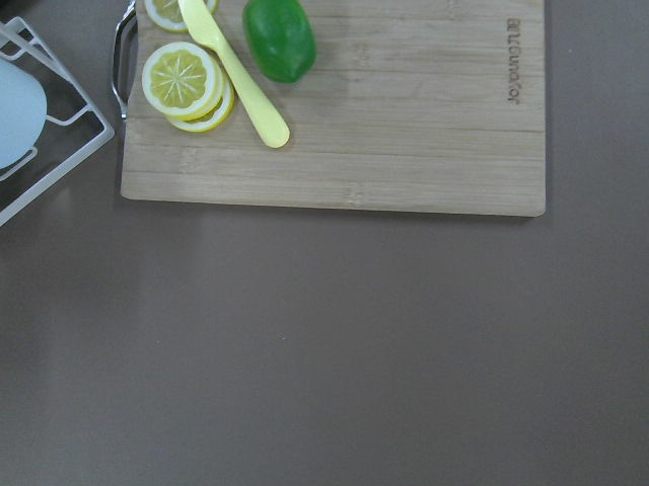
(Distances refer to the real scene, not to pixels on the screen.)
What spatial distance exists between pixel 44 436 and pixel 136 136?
0.252 meters

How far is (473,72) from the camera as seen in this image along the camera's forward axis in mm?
367

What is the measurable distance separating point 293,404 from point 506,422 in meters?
0.161

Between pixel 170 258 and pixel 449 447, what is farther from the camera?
pixel 170 258

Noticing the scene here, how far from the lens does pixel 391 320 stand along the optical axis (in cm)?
36.5

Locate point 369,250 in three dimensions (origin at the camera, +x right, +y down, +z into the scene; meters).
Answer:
(0.035, 0.004, 0.371)

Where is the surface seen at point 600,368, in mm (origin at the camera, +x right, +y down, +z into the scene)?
(206, 92, 352)

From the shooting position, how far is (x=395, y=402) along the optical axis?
1.180 feet

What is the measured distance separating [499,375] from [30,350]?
1.221ft

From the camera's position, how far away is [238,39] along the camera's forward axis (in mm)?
375

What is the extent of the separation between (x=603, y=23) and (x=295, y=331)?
0.343 meters

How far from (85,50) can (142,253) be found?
7.19 inches

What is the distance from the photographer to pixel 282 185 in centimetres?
36.8

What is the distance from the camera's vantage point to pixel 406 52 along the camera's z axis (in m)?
0.371

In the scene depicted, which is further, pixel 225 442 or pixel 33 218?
pixel 33 218

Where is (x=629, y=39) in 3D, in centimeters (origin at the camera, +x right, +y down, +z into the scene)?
(23.8, -16.2, 36.7)

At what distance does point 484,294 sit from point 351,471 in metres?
0.169

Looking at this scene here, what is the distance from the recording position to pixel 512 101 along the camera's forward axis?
0.363 m

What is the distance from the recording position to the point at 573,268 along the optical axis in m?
0.359

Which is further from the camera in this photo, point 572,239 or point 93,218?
point 93,218

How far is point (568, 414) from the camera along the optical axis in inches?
13.84
